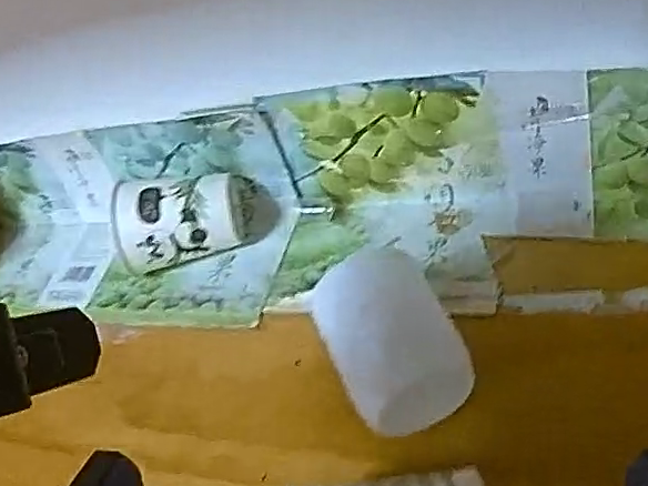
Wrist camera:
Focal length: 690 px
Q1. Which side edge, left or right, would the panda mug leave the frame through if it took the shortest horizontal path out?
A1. left

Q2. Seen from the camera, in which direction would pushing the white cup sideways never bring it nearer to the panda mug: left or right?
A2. right

